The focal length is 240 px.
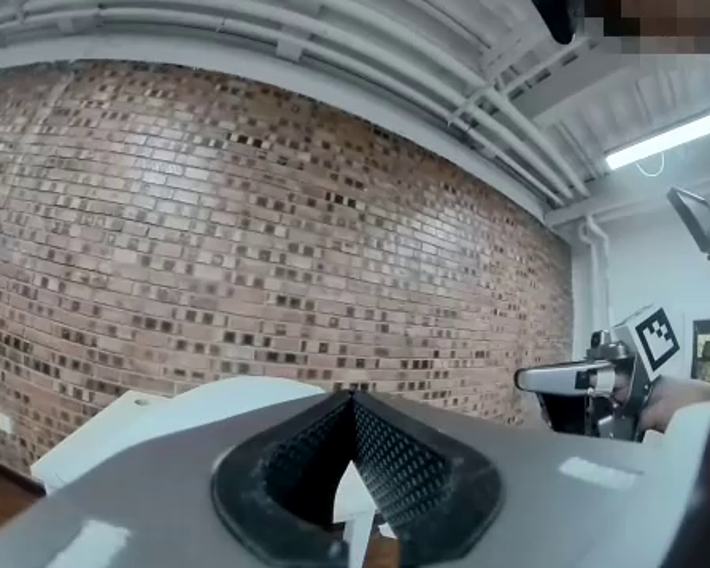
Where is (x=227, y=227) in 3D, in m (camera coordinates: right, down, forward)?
(-0.539, -0.240, 0.928)

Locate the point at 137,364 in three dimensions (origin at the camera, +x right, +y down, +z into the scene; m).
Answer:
(-0.855, 0.324, 0.720)

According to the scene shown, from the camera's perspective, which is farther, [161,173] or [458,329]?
[458,329]

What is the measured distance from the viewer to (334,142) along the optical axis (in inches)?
46.84

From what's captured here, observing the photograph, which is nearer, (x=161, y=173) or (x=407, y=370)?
(x=161, y=173)

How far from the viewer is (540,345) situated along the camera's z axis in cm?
189.5

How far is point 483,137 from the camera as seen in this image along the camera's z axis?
1434 mm

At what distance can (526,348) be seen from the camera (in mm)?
1773

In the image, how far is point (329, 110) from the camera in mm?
1200

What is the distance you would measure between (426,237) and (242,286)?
1.041 m

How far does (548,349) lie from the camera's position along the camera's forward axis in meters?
1.972

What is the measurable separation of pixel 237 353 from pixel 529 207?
272.7cm

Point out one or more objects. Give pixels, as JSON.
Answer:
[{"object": "cushion", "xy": [208, 399]}]

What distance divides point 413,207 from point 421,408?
1417mm

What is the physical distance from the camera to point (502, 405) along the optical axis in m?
1.578

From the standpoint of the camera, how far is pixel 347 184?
3.919 ft

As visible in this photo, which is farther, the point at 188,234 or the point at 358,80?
the point at 358,80

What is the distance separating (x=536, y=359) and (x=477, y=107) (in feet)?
6.841
